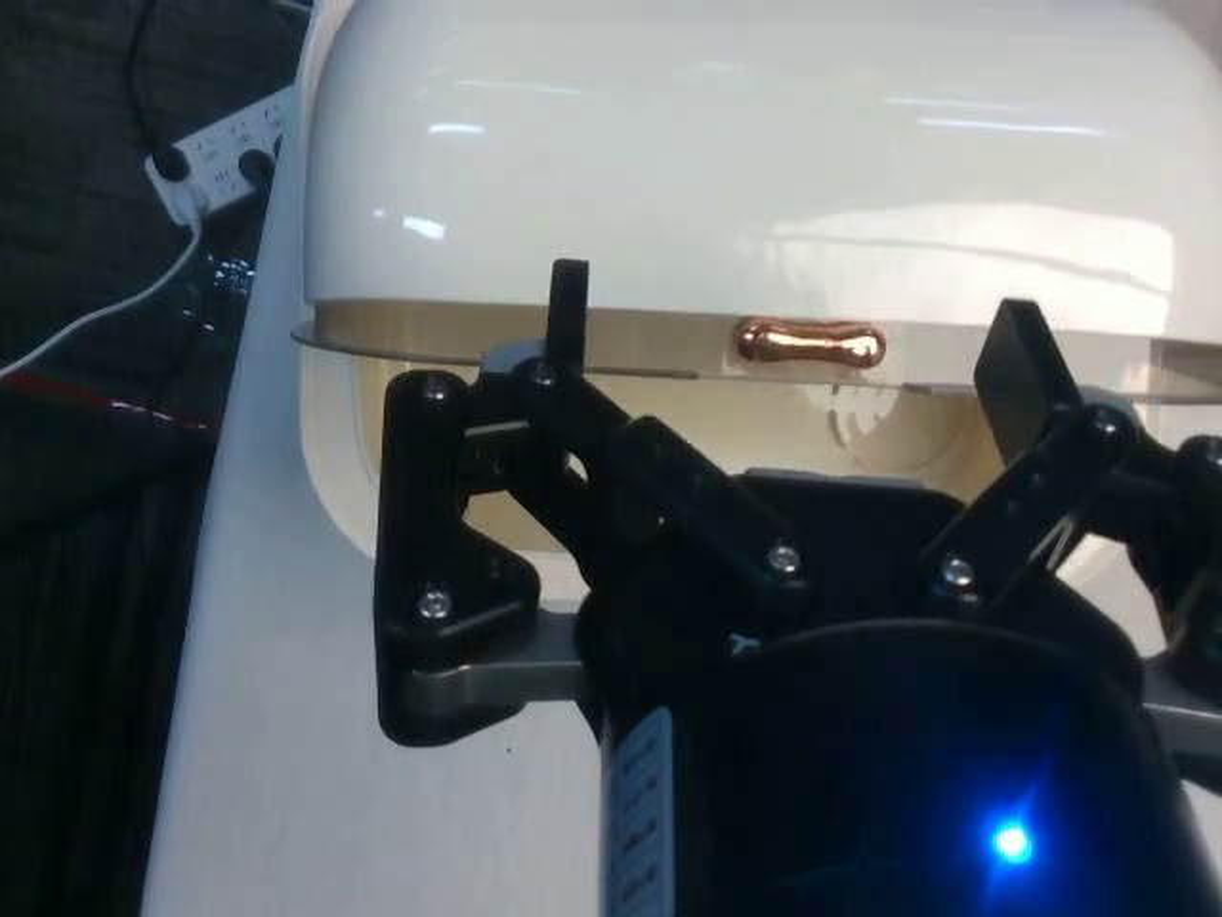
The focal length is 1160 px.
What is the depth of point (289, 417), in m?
0.611
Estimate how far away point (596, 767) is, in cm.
63.8
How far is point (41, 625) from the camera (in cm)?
128.6
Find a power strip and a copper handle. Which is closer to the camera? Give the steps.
Power strip: at (214, 151), depth ≈ 135.8 cm
Copper handle: at (854, 344), depth ≈ 33.5 cm
Depths: 33.5 < 135.8
Answer: copper handle
